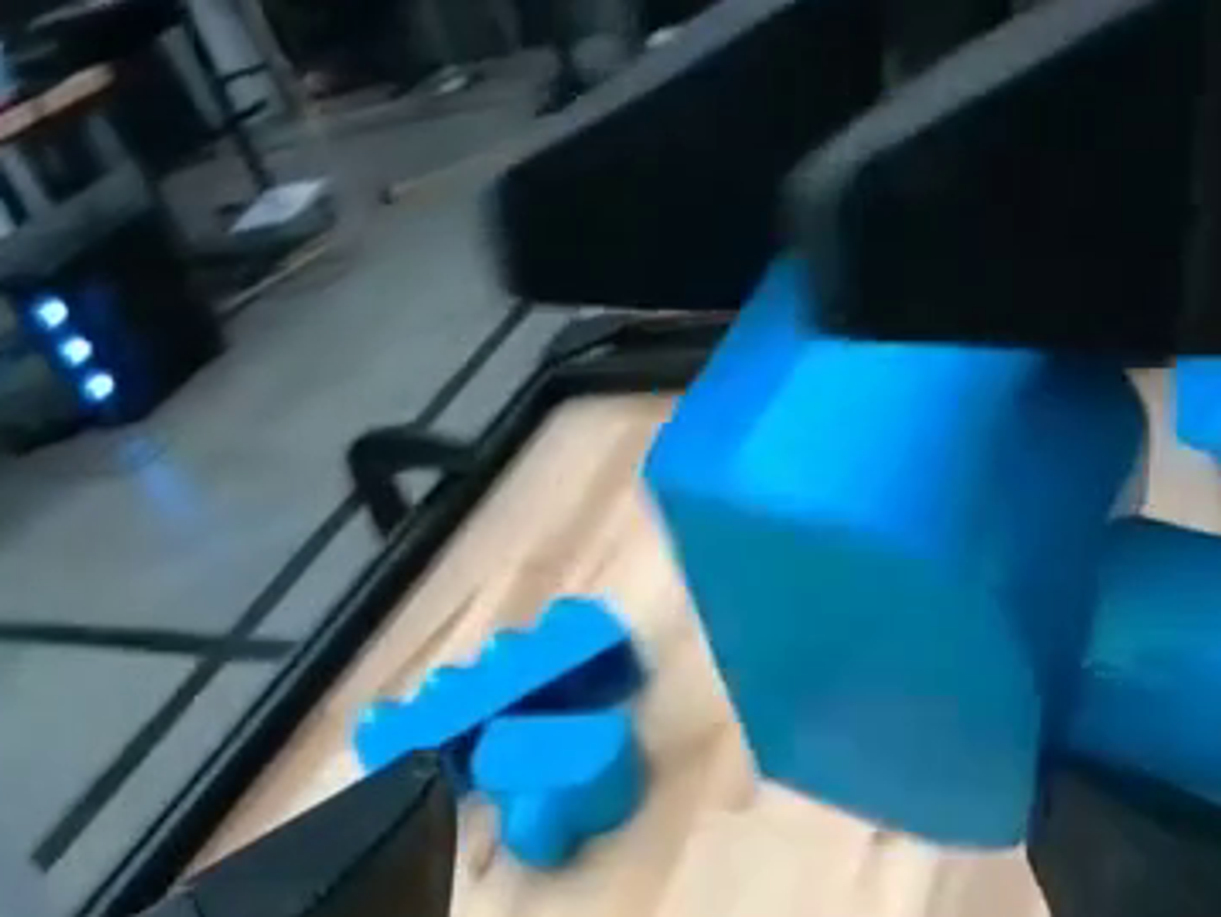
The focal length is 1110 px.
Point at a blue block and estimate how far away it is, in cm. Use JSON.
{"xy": [557, 765], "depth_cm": 45.3}
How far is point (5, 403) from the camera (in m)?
3.437
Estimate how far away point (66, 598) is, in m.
2.700
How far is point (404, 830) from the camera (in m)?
0.089
